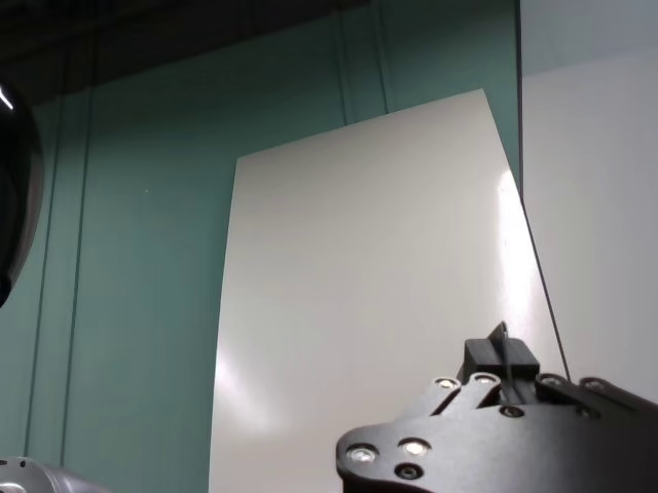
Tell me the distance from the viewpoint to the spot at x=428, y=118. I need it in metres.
about 2.095 metres
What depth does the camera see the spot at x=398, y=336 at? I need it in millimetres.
about 1602 millimetres
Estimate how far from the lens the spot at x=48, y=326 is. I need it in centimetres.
about 230.8 centimetres
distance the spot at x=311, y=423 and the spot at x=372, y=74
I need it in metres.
about 1.393 metres
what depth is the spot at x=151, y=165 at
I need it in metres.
about 2.501 metres
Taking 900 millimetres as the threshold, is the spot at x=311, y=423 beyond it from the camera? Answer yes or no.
yes
